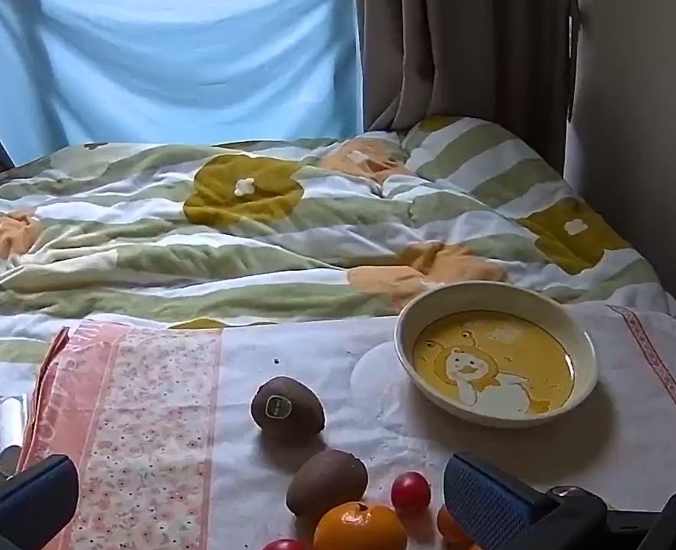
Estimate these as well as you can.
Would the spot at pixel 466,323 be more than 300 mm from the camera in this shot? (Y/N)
Y
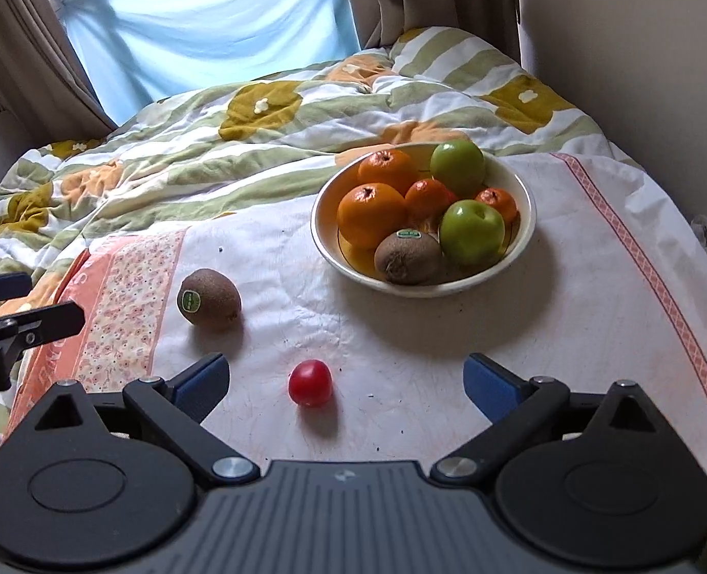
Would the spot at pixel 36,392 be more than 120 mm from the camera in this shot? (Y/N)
Y
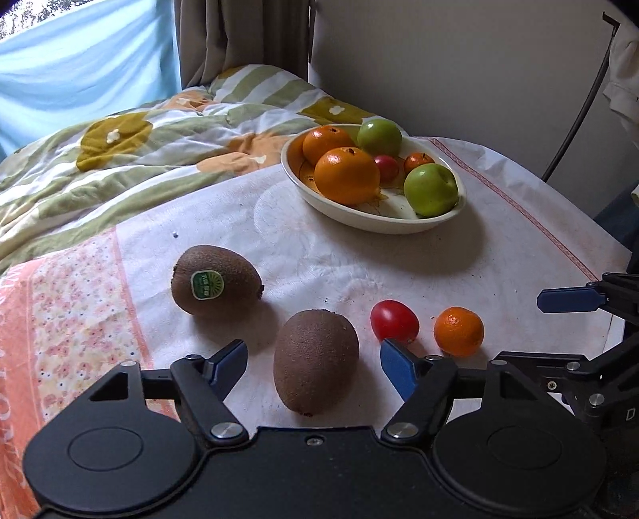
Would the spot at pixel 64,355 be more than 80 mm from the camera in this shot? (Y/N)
Y
